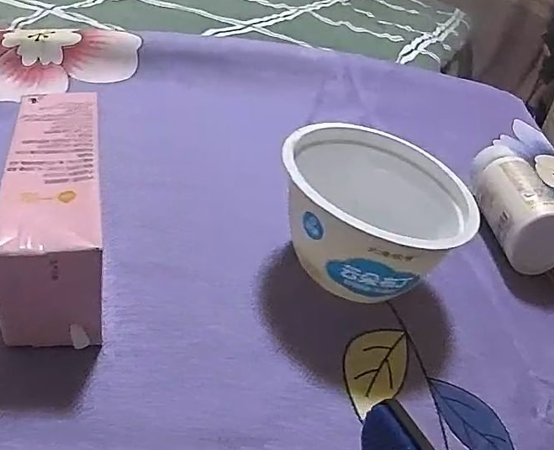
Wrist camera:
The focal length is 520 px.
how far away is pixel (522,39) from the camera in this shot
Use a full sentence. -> The z-distance from the camera to pixel (522,39) is 254.2cm.
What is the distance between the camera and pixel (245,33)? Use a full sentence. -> The distance from the camera to pixel (245,33) is 107.2cm.
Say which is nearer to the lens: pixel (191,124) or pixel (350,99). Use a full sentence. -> Comparing how far pixel (191,124) and pixel (350,99) are from the camera, the nearer is pixel (191,124).
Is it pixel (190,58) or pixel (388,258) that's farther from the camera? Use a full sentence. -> Comparing pixel (388,258) and pixel (190,58), the more distant object is pixel (190,58).
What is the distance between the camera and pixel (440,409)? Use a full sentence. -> In camera coordinates, pixel (440,409) has a depth of 20.2cm.
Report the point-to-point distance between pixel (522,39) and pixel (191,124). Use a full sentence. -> Taking depth into account, pixel (522,39) and pixel (191,124) are 282.7cm apart.
